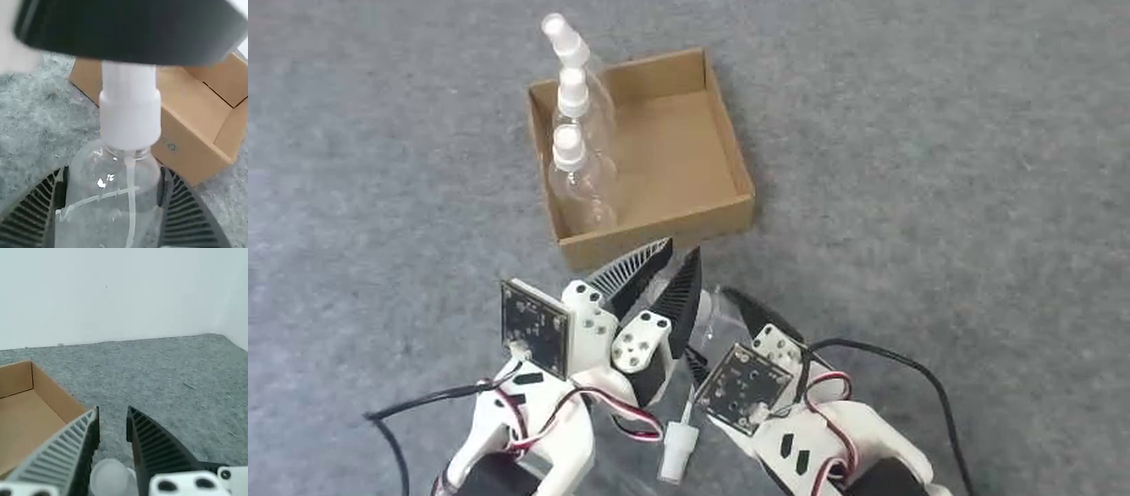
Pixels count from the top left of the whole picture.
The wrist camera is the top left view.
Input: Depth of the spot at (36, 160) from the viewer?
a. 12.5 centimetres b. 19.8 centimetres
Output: b
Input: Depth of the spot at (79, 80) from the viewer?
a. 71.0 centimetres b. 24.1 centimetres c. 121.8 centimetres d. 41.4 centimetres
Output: b
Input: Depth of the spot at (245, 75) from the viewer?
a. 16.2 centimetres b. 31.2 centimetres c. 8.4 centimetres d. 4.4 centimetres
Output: b
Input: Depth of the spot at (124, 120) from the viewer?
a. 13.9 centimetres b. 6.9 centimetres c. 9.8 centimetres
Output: c
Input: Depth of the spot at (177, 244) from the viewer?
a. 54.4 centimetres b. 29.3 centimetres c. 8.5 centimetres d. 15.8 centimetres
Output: c
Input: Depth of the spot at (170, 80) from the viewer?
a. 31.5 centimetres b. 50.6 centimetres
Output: a
